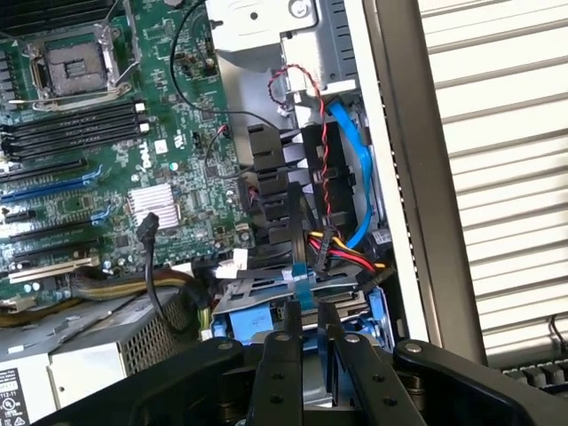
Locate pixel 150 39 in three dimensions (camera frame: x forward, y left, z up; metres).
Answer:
(0.361, 0.139, 0.185)

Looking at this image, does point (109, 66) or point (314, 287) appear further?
point (109, 66)

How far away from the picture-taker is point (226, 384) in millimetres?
97

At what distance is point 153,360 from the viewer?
0.263 m

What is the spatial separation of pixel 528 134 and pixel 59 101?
51.3 cm

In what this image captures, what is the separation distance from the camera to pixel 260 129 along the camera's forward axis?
288 millimetres

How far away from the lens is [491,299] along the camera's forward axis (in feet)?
1.306

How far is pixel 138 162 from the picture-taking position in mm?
365

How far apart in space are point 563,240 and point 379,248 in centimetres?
29.8

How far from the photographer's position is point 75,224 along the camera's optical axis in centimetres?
36.2

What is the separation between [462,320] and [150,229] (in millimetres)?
251

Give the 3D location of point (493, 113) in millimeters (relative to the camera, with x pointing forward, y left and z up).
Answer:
(391, -238, 117)

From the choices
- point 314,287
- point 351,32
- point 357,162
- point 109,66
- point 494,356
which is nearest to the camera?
point 351,32

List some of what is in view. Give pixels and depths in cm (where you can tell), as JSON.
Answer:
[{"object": "disk", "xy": [252, 288], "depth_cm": 27.6}, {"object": "blue cable", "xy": [366, 163]}]

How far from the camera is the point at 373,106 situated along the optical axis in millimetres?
214

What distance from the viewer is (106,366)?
220 millimetres

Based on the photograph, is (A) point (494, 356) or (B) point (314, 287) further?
(A) point (494, 356)

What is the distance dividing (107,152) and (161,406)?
340 millimetres
